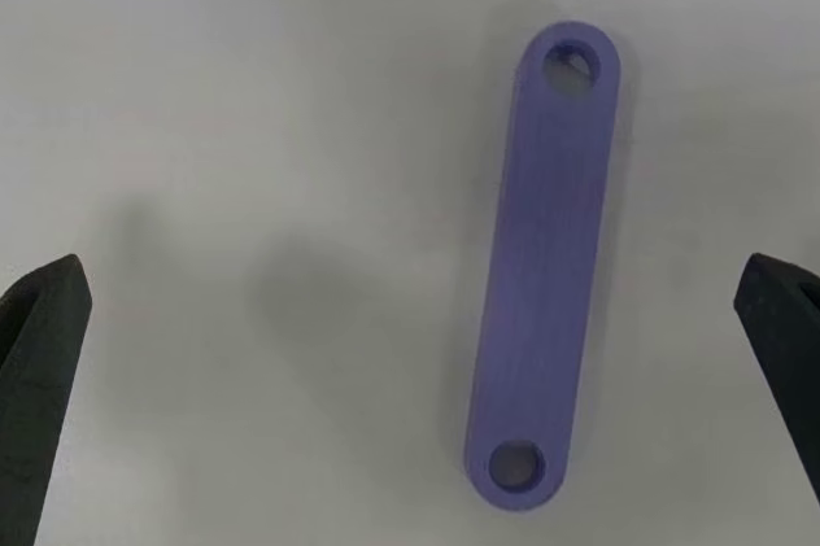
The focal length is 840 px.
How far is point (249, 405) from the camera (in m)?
0.156
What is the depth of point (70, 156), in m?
0.157
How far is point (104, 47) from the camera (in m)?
0.156
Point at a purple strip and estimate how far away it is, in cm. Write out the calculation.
Pixel: (545, 262)
Edges: (509, 510), (577, 23)
Span in the image = √((577 - 509)² + (510 - 23)²) = 492 px
Physical span ≈ 8.7 cm
Depth = focal length · physical span / span in the image = 840 · 8.7 / 492 = 14.9 cm
